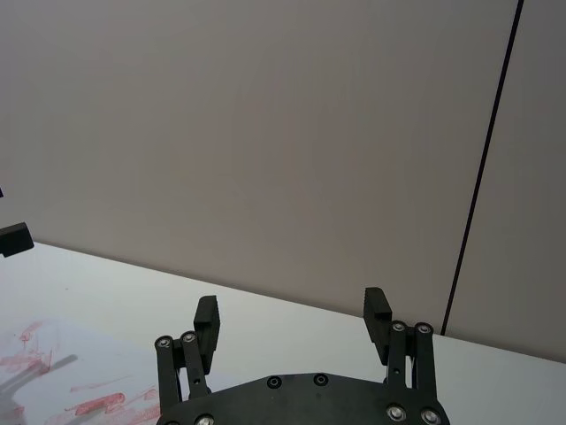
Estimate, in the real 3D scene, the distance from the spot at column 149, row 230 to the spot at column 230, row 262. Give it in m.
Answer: Roughly 0.14 metres in a straight line.
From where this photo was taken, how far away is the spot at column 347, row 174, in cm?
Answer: 44 centimetres from the camera.
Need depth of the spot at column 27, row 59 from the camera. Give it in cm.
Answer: About 52 centimetres.
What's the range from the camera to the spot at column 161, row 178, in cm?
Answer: 52 centimetres, roughly.
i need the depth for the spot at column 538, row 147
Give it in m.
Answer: The spot at column 538, row 147 sits about 0.37 metres away.
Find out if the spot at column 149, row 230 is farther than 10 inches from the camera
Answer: yes
